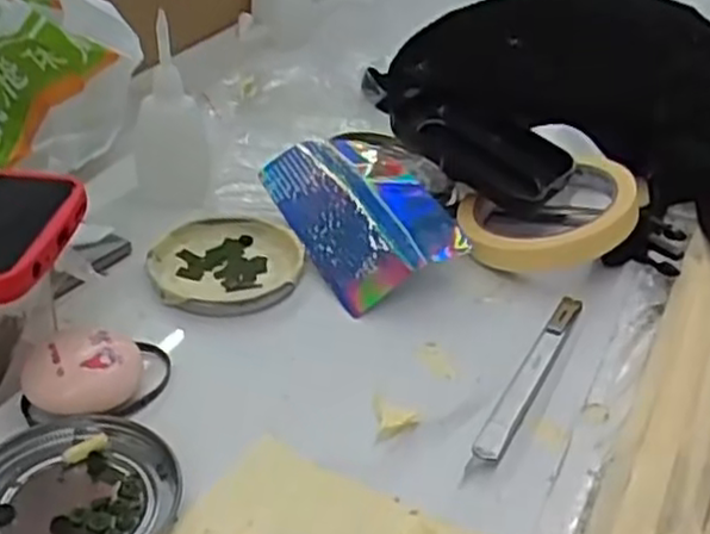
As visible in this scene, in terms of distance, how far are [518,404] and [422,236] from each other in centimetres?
11.1

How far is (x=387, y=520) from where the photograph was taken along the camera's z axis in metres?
0.32

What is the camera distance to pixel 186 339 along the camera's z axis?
391 millimetres

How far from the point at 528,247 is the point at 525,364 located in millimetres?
72

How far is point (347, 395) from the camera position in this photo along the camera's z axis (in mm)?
371

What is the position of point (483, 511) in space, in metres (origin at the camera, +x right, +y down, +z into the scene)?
(0.049, 0.094, 0.320)

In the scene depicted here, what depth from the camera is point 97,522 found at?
0.991ft

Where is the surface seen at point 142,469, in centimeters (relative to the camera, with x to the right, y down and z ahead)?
(-8.4, 8.0, 32.8)

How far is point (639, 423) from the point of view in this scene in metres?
0.36

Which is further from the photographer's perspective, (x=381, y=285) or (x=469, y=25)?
(x=469, y=25)

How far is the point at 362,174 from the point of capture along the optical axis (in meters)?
0.48

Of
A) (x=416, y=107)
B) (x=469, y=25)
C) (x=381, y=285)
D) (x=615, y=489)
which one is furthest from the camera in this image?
(x=469, y=25)

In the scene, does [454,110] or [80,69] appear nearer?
[80,69]

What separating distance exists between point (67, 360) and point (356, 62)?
41.2cm

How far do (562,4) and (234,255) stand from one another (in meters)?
0.32

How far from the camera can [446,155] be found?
0.49 metres

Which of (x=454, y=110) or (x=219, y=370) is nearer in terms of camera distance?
(x=219, y=370)

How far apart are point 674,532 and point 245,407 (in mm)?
180

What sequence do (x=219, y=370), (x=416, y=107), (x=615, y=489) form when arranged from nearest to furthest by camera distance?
(x=615, y=489), (x=219, y=370), (x=416, y=107)

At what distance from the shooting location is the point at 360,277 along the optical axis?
0.43m

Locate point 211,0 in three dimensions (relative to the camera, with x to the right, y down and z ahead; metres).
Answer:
(-0.136, -0.253, 0.788)

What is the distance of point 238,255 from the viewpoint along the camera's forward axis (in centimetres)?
45.8

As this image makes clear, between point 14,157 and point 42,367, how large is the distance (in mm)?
150
